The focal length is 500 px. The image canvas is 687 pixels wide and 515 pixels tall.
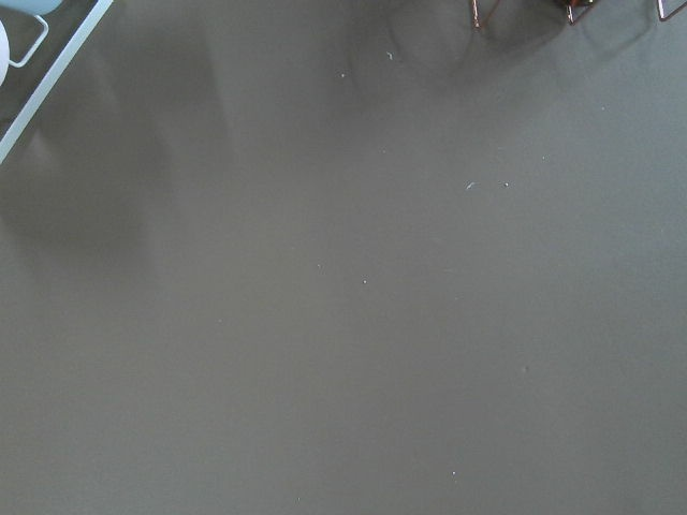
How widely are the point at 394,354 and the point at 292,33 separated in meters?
0.30

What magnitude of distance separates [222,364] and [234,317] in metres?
0.04

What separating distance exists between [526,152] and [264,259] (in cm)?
25.3

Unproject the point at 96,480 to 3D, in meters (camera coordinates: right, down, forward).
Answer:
(-0.206, 0.183, 0.414)

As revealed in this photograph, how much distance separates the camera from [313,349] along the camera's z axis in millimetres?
431

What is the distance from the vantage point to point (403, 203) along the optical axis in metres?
0.44

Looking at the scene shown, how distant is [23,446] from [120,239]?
0.19 m

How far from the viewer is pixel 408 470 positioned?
431mm

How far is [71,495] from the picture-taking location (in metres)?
0.41

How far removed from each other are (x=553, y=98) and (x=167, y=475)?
0.47m

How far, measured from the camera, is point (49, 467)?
413 mm

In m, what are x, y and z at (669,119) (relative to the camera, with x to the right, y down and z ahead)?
(0.302, -0.131, 0.462)

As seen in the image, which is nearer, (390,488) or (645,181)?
(390,488)

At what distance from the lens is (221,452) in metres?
0.42

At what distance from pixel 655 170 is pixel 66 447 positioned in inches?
22.54

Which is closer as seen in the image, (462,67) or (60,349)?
(60,349)

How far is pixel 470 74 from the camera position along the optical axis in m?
0.45

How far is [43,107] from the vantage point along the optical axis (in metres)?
0.43

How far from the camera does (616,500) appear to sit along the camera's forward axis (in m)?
0.44

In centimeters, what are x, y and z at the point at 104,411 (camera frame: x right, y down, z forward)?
(-20.0, 12.7, 41.8)

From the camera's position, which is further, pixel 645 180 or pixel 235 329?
pixel 645 180
